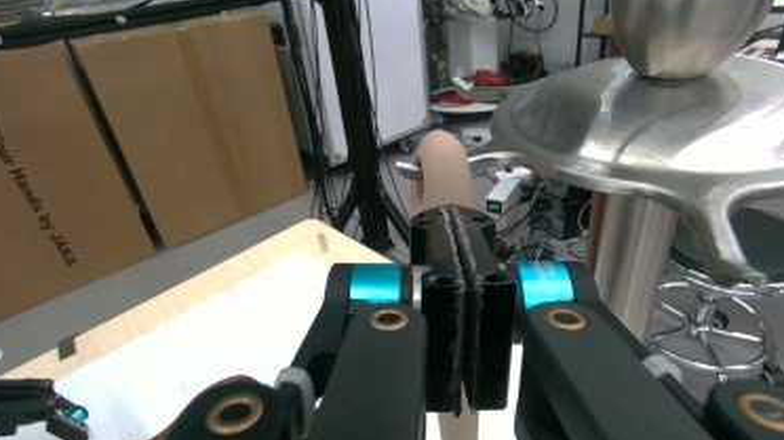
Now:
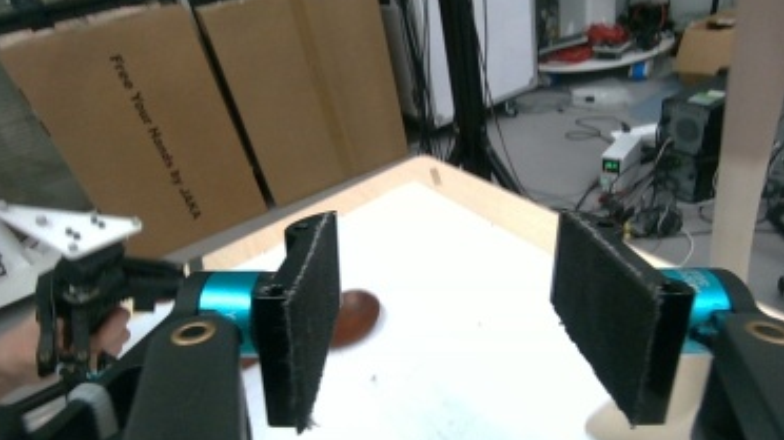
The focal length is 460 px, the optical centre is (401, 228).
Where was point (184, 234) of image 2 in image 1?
[56, 283]
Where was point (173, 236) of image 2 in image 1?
[42, 286]
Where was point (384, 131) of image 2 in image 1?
[282, 170]
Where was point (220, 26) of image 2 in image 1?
[99, 62]
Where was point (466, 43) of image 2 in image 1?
[358, 95]
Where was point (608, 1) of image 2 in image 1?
[491, 49]
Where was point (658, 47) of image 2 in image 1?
[534, 93]
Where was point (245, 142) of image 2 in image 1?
[129, 181]
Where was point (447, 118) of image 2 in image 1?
[344, 158]
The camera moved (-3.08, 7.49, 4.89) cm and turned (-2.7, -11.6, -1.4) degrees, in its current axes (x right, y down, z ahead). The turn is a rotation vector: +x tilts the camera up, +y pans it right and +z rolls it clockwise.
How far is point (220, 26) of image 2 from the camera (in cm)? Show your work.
In image 1: (99, 62)
Lens distortion: small
Corrected for the turn = (99, 62) rotated by (2.7, 11.6, 1.4) degrees = (218, 50)
Shift in y = 50 - 26 = 24 px
Pixels from centre = 50 - 228 = -178 px
Depth = (focal length × move down - pixels from centre × move ahead) / shift = (460 × 7.49 - (-178) × 4.89) / 24 = (3445.4 - (-870.42)) / 24 = 4315.82 / 24 = 179.8 cm
